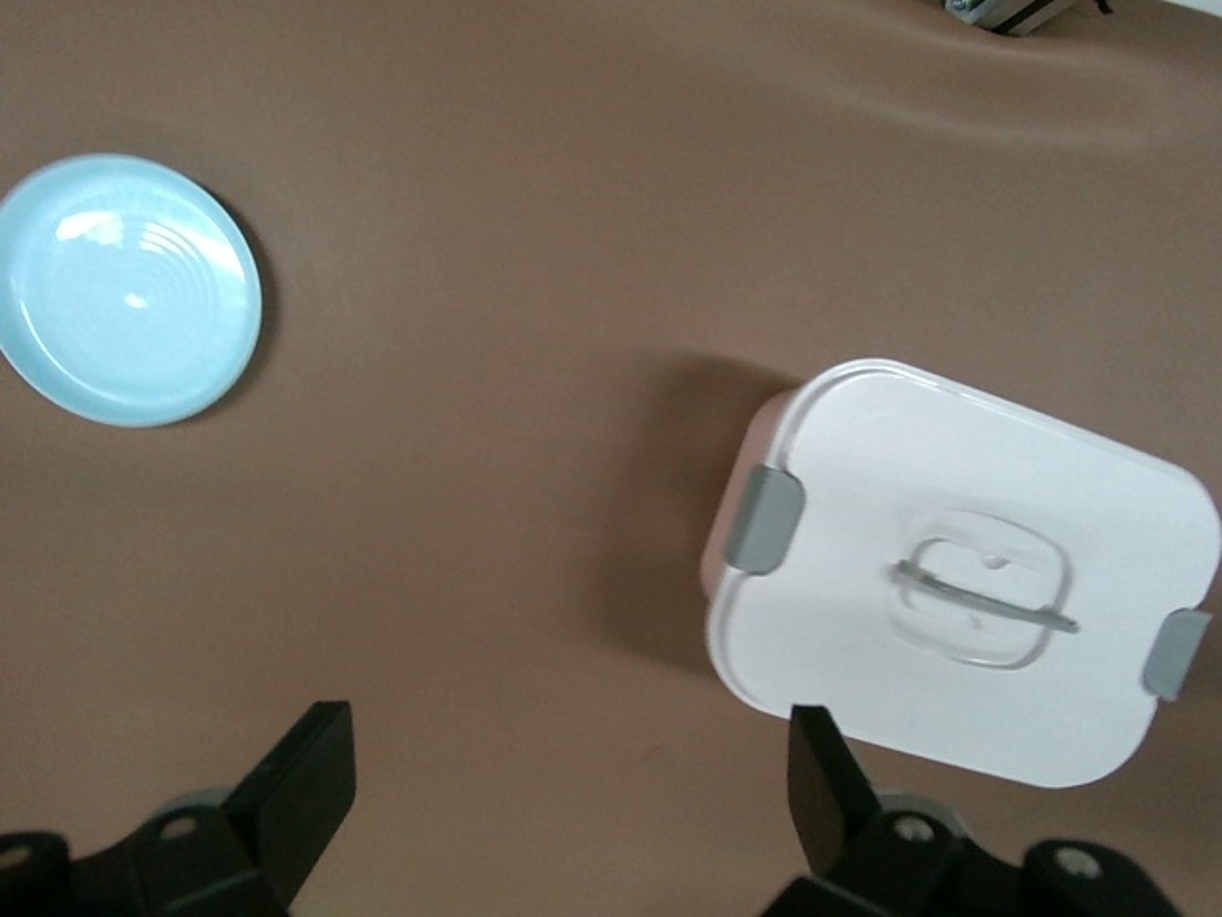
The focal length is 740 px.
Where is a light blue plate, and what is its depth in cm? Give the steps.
Pixel: (128, 297)
Edge pixels: (130, 157), (130, 425)
Size in pixels = 425 - 157 = 268 px
Real size: about 18.7 cm
Depth = focal length * real size / size in pixels = 740 * 18.7 / 268 = 51.6 cm
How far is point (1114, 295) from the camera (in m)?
0.619
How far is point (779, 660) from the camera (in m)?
0.468
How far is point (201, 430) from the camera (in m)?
0.553
